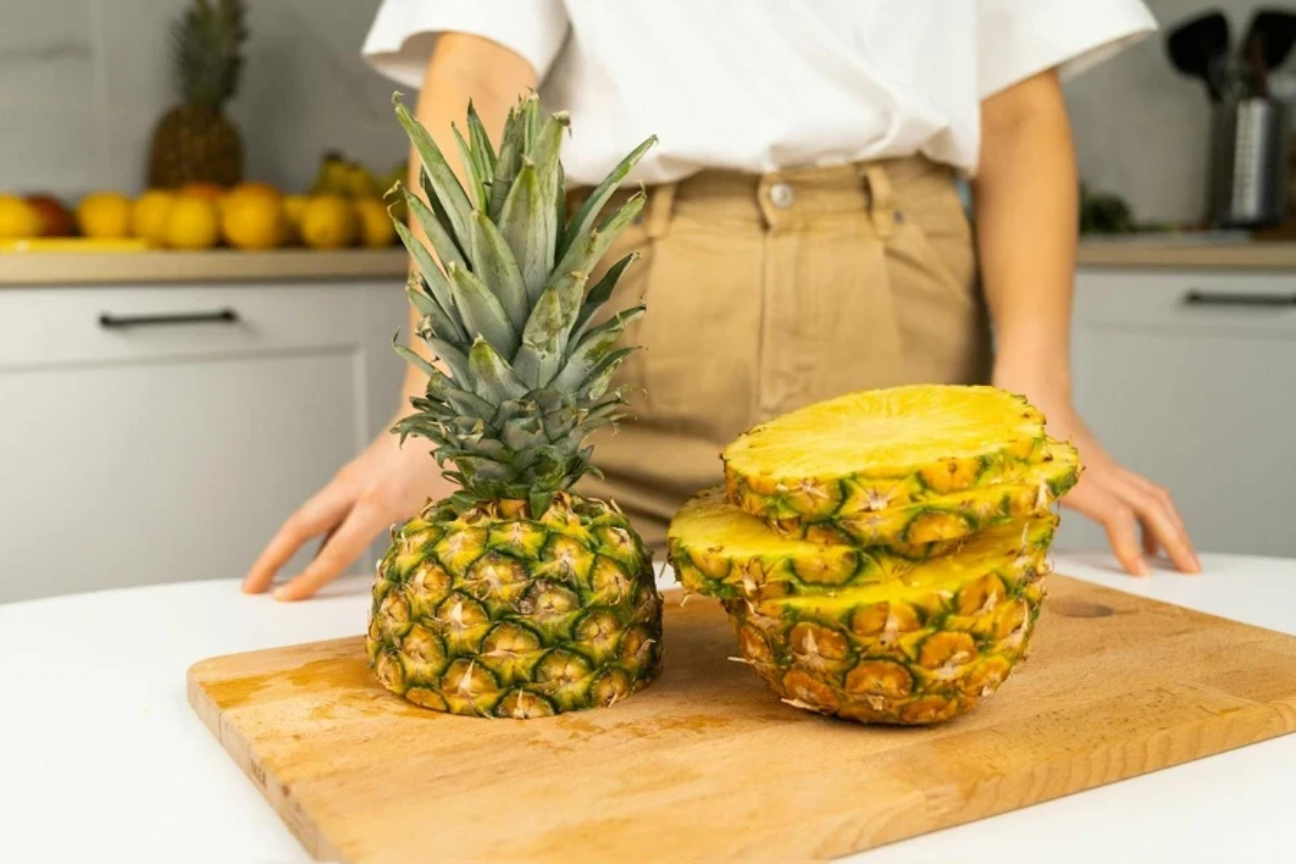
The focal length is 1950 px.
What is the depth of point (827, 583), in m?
0.760
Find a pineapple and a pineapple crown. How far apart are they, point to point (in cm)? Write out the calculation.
Pineapple: at (513, 442), depth ≈ 80.1 cm
Pineapple crown: at (513, 307), depth ≈ 78.4 cm
Difference in the image plane ≈ 5.4 cm
Depth difference = 80.1 - 78.4 = 1.7 cm
Straight-line distance = √(difference in the image plane² + depth difference²) = √(5.4² + 1.7²) = 5.7 cm
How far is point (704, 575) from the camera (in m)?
0.777
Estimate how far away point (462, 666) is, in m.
0.792
